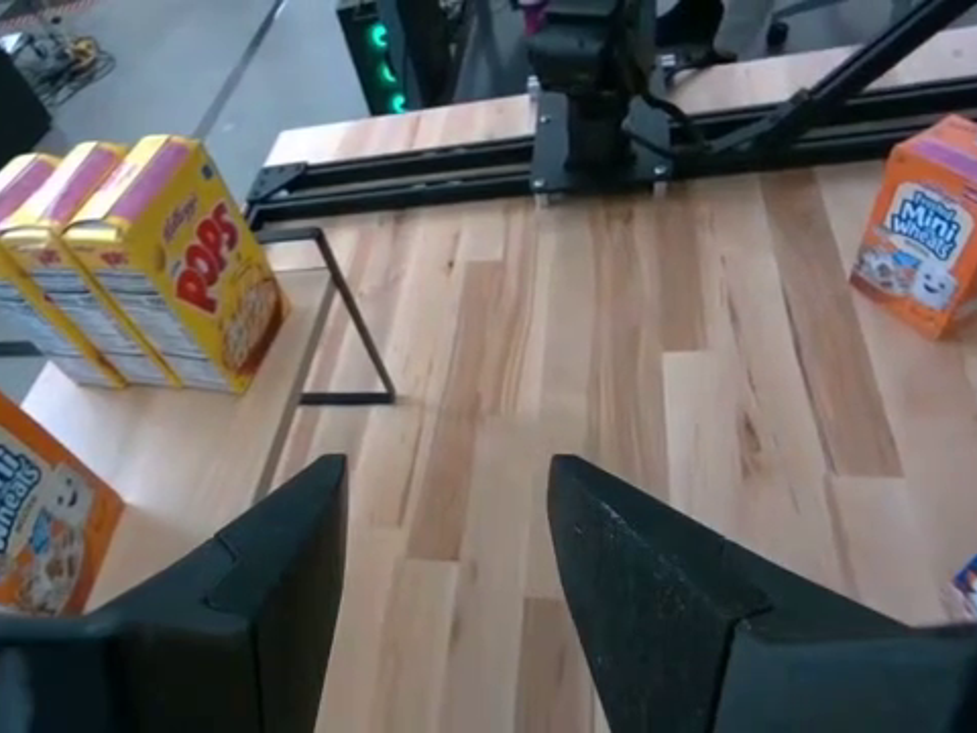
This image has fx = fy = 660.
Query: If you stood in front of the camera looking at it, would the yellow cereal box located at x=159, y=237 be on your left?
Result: no
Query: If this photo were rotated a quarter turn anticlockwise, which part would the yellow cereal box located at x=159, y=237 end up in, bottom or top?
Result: bottom
